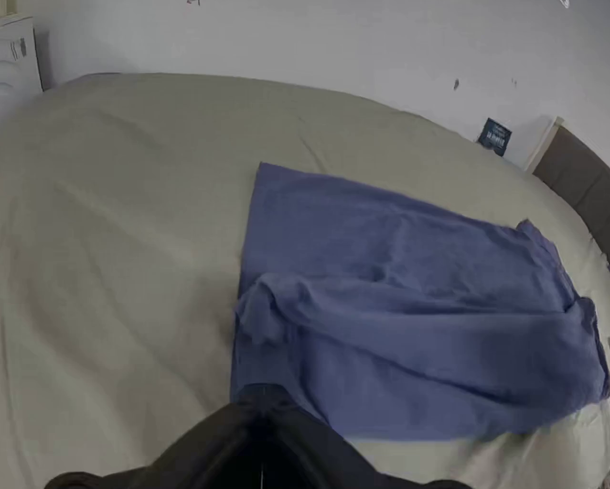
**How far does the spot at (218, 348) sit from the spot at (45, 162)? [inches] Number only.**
15.4

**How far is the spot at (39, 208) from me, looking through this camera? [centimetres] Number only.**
20.9

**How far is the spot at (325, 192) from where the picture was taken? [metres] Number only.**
0.325

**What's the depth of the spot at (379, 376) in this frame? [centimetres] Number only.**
18.3

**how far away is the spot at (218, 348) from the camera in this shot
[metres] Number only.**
0.172

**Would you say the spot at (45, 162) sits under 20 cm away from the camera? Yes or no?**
No

